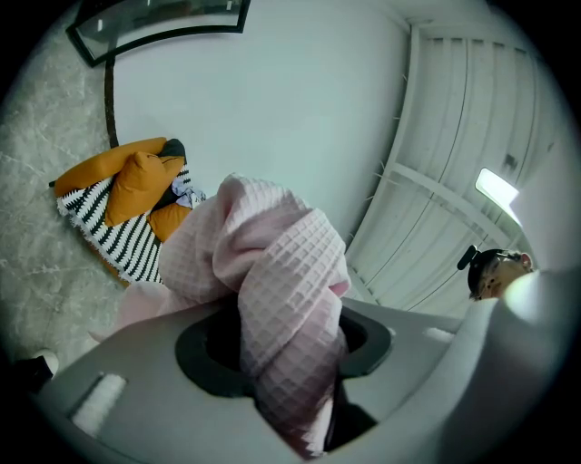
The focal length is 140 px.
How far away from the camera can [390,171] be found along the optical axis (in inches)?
53.53

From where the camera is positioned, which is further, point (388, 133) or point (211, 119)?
point (388, 133)

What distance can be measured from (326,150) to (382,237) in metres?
1.361

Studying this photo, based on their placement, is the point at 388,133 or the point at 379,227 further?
the point at 379,227

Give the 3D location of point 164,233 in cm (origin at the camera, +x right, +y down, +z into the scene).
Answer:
(-88.1, 2.0, 77.4)

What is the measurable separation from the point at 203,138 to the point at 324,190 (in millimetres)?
1203

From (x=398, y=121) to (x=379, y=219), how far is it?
1.317m

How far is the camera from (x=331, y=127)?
102.0 centimetres

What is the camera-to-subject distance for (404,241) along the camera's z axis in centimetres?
136.2

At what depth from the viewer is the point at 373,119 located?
1.062 metres

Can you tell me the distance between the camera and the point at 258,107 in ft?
2.497

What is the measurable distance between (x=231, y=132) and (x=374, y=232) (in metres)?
2.039

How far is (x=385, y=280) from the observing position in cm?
166.3

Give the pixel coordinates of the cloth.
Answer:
(282, 294)

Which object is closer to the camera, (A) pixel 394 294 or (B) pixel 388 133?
(B) pixel 388 133

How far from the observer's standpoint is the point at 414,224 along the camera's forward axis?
121.8 cm

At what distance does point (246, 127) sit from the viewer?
82.4cm

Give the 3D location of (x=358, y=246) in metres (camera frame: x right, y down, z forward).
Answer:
(1.139, 0.258, 2.122)
